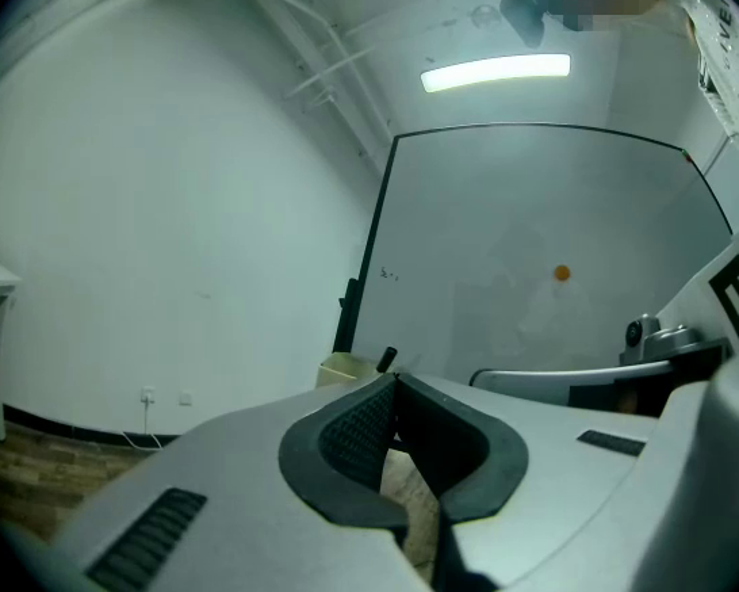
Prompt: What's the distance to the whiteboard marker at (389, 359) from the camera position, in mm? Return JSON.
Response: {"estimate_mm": 299}

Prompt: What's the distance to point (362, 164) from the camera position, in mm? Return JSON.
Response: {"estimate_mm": 2495}

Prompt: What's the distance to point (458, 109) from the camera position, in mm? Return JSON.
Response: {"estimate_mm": 1713}

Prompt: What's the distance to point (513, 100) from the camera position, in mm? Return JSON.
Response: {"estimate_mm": 1388}

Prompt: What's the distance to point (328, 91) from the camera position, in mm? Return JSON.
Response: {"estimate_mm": 1476}

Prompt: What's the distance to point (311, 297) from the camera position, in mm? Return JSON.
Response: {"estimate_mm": 1969}

